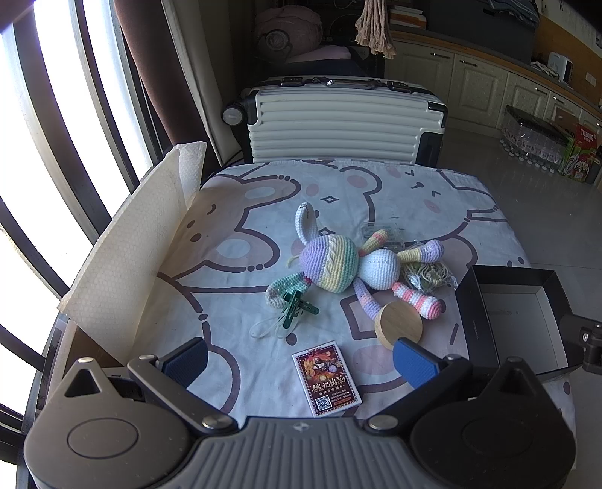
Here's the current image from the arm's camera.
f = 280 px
Q: What depth does the camera see the white ribbed suitcase located at x=339, y=120 at? Report lengths in inches.
A: The white ribbed suitcase located at x=339, y=120 sits about 27.2 inches away.
Q: Using depth, how far is the pastel crochet bunny located at x=339, y=265 from the empty black box located at x=516, y=312? Report lengths in inches.
A: About 11.9 inches, straight-line.
Q: The cartoon-print cloth located at x=263, y=196 is how far from the round wooden lid located at x=399, y=325? Report lengths in inches.
A: I get 15.3 inches.
Q: Check: the cartoon-print cloth located at x=263, y=196 nearer than 50 inches to camera? Yes or no?
A: yes
Q: How far do you reckon the card box located at x=326, y=378 is from the spot at pixel x=229, y=405? Report lengths in inches.
A: Straight line: 5.2 inches.
Q: The empty black box located at x=516, y=312 is how far from the camera? Report lengths in inches.
A: Approximately 13.6 inches.
Q: Let me know how far beyond the card box located at x=326, y=378 the pastel crochet bunny located at x=339, y=265 sits along the viewing direction. Report lengths in inches.
A: The pastel crochet bunny located at x=339, y=265 is farther by 2.1 inches.
Q: Quick check: how far is the white ribbed suitcase located at x=339, y=120 from the green clip located at x=299, y=307? Report lengths in inches.
A: Approximately 22.5 inches.
